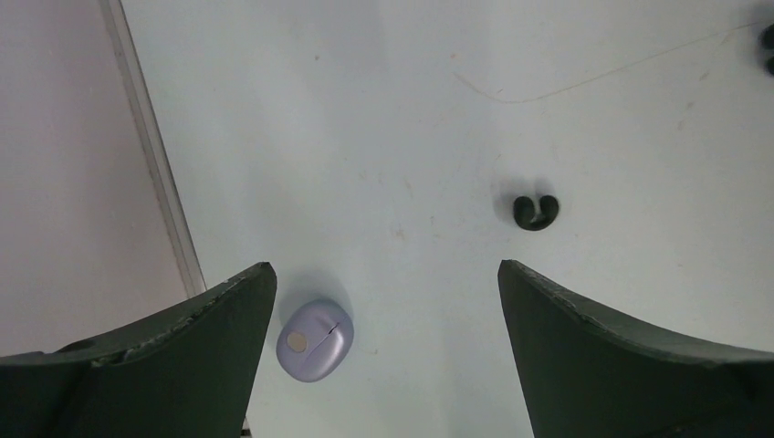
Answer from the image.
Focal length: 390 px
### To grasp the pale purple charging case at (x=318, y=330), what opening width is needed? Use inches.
1.8 inches wide.

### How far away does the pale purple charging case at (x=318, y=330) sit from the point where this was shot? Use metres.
Estimated at 0.270 metres.

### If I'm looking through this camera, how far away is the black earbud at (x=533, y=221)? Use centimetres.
23.7 centimetres, roughly.

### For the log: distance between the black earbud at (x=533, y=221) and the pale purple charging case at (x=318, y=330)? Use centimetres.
Best guess: 15.9 centimetres.

